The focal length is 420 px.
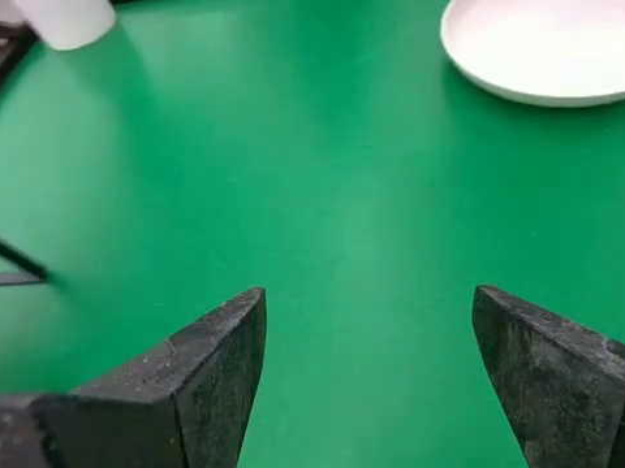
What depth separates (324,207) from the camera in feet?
1.039

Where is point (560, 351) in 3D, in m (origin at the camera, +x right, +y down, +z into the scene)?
(0.043, 0.020, 0.069)

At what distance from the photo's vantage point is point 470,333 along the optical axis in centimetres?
24.1

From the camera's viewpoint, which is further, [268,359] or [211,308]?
[211,308]

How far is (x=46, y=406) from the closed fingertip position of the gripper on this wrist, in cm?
8.1

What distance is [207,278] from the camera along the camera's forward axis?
30.7cm

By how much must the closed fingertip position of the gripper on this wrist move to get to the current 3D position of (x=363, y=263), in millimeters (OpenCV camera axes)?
(19, 0, 175)

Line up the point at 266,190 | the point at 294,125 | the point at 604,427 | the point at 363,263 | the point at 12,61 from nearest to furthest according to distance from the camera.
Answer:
the point at 604,427, the point at 363,263, the point at 266,190, the point at 294,125, the point at 12,61

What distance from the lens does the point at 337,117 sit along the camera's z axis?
366 millimetres

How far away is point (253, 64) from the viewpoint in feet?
1.441

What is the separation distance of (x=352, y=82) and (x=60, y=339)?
31.6cm

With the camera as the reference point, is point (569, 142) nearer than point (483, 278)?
No

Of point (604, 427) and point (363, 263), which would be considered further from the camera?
point (363, 263)

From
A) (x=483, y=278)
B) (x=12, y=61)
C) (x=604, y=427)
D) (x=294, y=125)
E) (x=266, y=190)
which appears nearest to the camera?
(x=604, y=427)

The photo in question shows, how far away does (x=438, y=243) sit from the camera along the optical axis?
0.911ft

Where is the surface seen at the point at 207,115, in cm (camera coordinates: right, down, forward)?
(-10.0, -11.4, 40.9)

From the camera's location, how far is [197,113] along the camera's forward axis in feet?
1.360

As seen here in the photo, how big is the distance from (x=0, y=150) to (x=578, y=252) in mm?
540

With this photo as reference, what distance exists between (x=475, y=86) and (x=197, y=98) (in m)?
0.266

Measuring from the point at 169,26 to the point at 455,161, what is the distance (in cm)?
40.4

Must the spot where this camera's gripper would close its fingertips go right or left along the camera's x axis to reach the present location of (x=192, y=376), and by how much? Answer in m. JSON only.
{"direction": "left", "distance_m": 0.034}

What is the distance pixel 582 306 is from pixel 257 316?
219 mm

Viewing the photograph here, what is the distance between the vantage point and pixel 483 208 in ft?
0.931

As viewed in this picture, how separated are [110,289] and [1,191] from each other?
192 mm

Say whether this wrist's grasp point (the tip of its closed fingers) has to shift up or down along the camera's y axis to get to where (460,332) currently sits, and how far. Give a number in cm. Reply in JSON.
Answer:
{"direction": "down", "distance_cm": 3.8}

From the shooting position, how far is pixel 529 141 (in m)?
0.305

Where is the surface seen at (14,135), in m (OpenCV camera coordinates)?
(-0.317, -0.105, 0.464)
